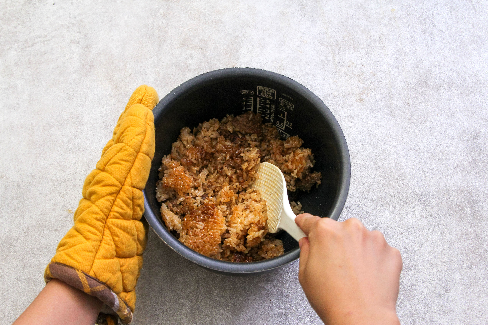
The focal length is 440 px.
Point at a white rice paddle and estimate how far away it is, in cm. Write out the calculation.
Pixel: (277, 201)
Edges: (262, 163), (296, 239)
Apparent size = sqrt((296 - 262)^2 + (239 - 163)^2) = 83 px
Actual size: about 9.2 cm
Distance = focal length * actual size / apparent size = 440 * 9.2 / 83 = 48.8 cm
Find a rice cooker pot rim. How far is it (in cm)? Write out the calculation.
Pixel: (294, 252)
Edges: (212, 269), (285, 76)
Apparent size = sqrt((285 - 212)^2 + (269 - 76)^2) = 206 px
Actual size: about 20.5 cm
Distance = focal length * actual size / apparent size = 440 * 20.5 / 206 = 43.8 cm
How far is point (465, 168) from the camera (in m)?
0.614
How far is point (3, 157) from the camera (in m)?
0.600
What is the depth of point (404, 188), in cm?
59.9
